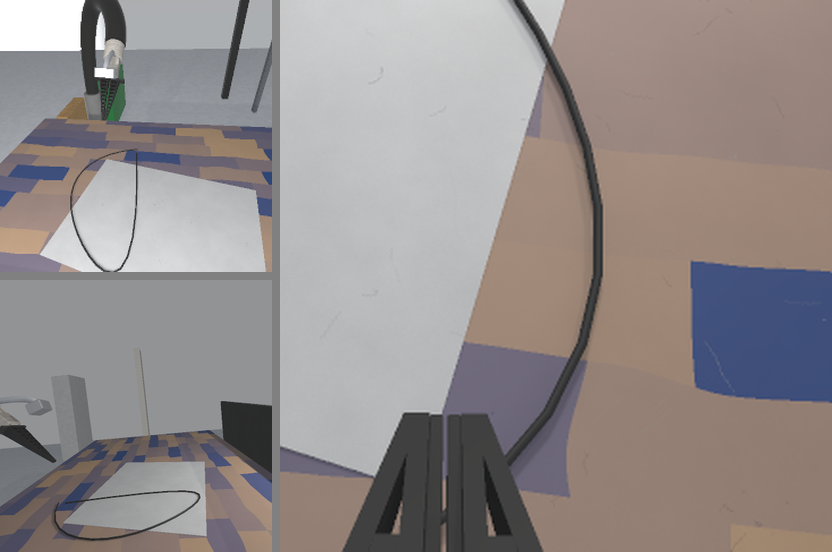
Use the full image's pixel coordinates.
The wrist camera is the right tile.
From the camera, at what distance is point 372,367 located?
247 mm

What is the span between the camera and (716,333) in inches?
11.46

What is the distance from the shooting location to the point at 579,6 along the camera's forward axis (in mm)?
336

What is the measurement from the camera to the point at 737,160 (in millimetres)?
326

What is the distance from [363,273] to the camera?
25.9 centimetres

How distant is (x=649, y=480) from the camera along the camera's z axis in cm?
26.1

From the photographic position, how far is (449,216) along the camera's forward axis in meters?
0.277

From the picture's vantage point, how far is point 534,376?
26.3 cm

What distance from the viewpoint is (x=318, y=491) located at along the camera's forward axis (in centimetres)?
22.7

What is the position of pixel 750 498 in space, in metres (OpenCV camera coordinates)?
(0.070, 0.081, 0.269)
